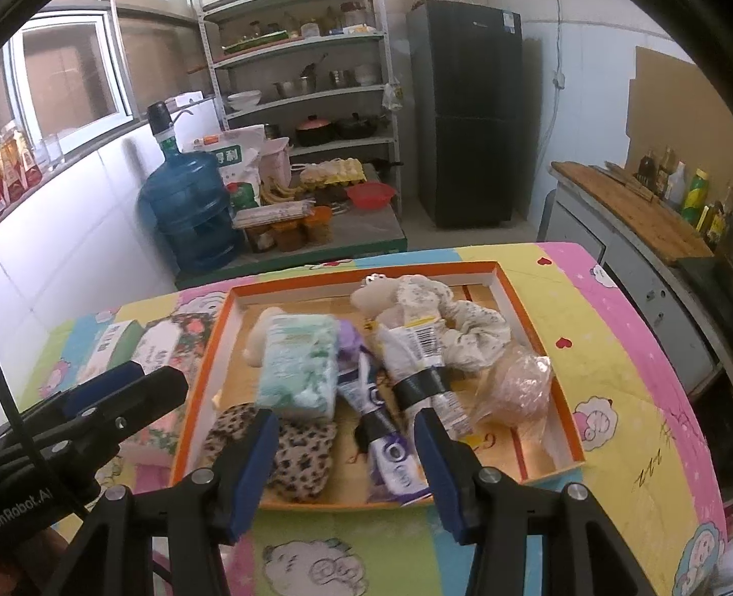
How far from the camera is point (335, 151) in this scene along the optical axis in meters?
1.876

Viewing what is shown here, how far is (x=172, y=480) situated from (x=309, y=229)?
866mm

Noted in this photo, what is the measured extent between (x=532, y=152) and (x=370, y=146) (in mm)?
1081

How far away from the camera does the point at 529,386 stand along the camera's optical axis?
0.191 m

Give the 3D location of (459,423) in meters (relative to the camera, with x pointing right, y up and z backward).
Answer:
(0.065, -0.085, -0.196)

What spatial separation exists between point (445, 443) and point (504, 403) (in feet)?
0.412

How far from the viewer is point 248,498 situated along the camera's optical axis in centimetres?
7.1

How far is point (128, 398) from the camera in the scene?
3.61 inches

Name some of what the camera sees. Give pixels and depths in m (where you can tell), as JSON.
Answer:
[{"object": "floral scrunchie", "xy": [474, 333], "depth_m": 0.238}, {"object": "leopard-print cloth", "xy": [302, 459], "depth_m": 0.179}, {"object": "orange-rimmed tray", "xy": [357, 276], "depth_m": 0.330}, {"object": "pale tissue pack", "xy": [302, 368], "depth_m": 0.203}, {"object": "clear plastic bag", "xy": [514, 378]}]

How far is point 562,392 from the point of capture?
19.8 cm

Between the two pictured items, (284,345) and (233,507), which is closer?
(233,507)

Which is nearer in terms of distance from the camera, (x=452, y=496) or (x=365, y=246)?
(x=452, y=496)

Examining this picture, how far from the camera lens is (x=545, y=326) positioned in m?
0.291

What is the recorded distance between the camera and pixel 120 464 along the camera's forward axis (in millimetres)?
202

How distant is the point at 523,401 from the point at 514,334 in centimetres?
10.5

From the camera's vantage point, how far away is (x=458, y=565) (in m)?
0.143

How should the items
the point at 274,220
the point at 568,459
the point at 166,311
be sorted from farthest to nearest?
the point at 274,220
the point at 166,311
the point at 568,459

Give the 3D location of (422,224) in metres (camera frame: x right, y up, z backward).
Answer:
(0.379, 0.506, -2.066)
